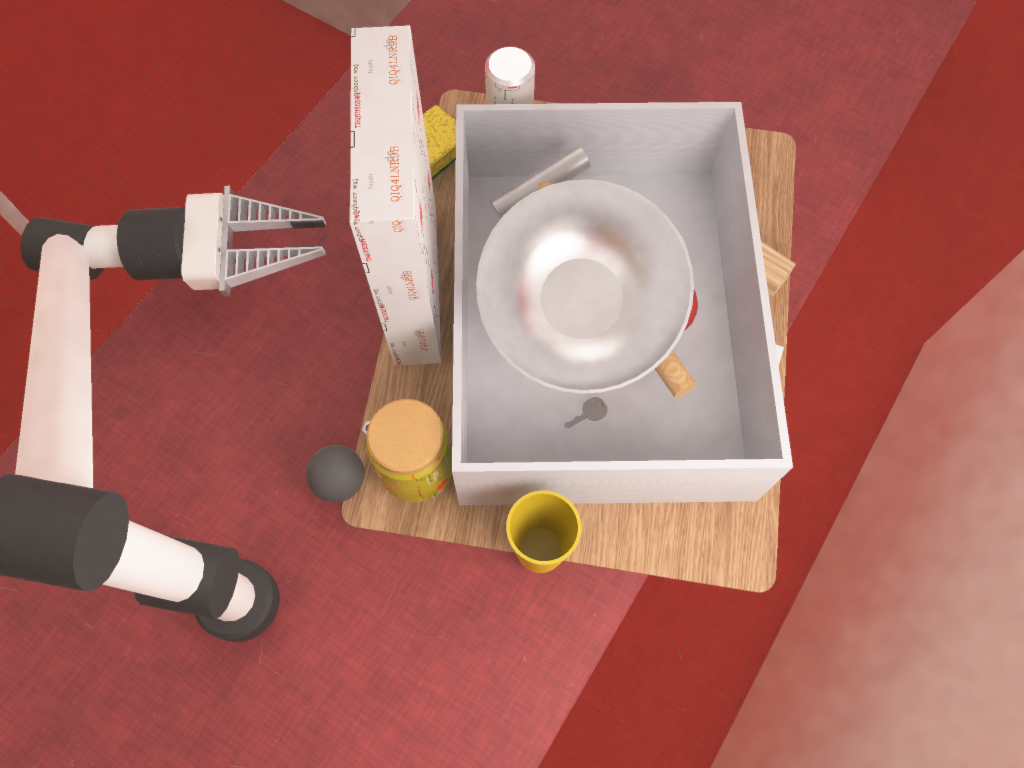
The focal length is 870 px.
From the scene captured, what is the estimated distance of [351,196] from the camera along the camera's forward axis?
26.59 inches

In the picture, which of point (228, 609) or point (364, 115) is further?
point (228, 609)

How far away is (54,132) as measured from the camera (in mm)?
1965

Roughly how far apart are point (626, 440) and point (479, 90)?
48.4cm

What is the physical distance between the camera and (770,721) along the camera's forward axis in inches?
50.51

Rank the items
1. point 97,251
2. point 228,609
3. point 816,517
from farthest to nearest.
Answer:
point 816,517 > point 97,251 > point 228,609

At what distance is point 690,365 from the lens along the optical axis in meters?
0.925

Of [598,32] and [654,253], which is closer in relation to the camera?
[654,253]

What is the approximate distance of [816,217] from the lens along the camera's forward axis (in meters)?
1.002

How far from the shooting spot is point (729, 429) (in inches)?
35.36

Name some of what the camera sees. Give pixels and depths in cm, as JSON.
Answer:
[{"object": "cup", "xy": [543, 530], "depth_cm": 85.7}, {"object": "box", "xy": [394, 192], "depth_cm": 67.7}]

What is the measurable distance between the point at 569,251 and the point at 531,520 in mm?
265

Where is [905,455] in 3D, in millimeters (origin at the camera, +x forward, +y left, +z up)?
(1408, -641, -116)

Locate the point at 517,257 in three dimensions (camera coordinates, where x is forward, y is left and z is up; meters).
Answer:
(0.835, -0.005, 0.122)

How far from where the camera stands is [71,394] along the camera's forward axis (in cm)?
59.7

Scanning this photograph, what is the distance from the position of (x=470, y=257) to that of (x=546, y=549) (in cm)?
33.9

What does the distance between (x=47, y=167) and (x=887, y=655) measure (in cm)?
191.3

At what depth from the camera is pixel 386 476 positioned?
2.606ft
